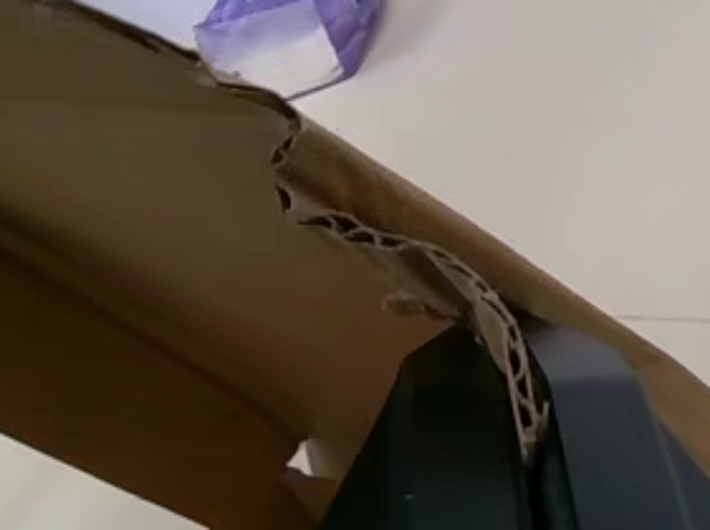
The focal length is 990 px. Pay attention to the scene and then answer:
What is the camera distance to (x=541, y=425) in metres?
0.07

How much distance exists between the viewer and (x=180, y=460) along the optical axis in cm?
26.9

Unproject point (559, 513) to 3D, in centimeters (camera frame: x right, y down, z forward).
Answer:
(1.3, 1.7, 6.5)

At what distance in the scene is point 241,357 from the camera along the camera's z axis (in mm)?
251

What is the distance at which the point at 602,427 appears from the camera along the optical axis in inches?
2.68

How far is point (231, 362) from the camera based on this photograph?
26.0cm

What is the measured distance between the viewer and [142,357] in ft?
0.83

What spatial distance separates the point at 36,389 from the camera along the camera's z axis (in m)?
0.24

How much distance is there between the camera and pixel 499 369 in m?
0.07

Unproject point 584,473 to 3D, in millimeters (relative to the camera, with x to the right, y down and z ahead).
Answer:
(15, 14, 65)

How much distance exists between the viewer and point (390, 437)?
2.74 inches
